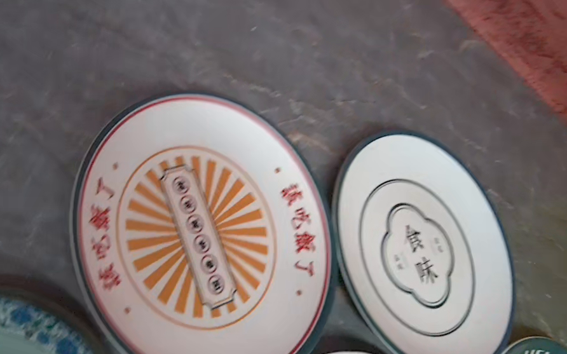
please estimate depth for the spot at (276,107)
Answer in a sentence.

The spot at (276,107) has a depth from the camera of 0.355 m.

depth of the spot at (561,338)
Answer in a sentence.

The spot at (561,338) sits 0.453 m from the camera.

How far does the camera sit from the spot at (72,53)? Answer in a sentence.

The camera sees the spot at (72,53) at a depth of 0.266 m.

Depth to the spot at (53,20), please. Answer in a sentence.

The range from the camera to the spot at (53,20) is 0.266 m.

